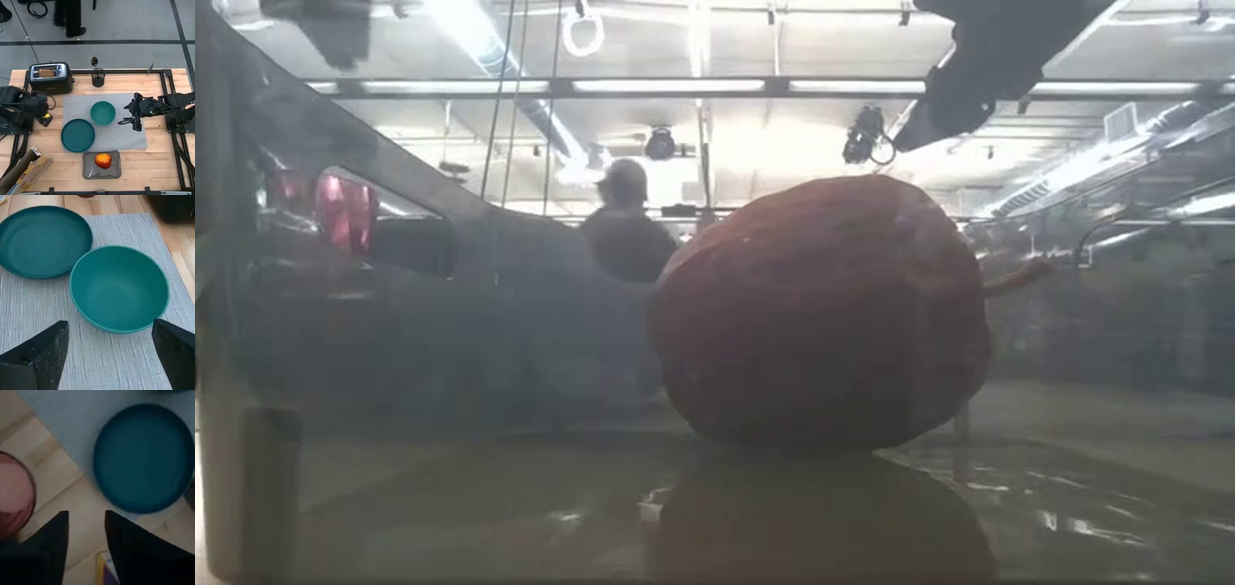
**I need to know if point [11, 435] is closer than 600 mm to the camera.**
Yep.

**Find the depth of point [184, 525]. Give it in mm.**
407 mm.

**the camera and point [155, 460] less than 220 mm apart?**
Nope.

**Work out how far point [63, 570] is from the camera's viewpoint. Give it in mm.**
87 mm.

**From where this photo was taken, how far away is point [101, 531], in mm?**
359 mm.

